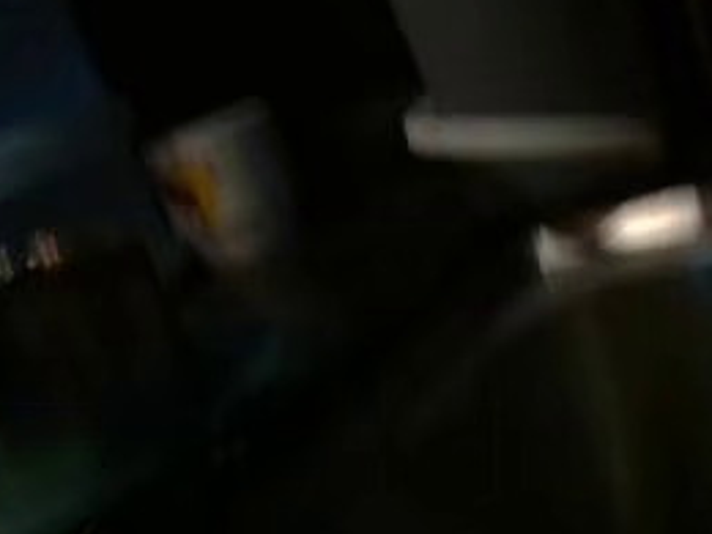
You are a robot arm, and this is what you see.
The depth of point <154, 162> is 672 mm.
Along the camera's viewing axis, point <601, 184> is 520 mm out.
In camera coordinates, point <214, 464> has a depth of 342 mm.
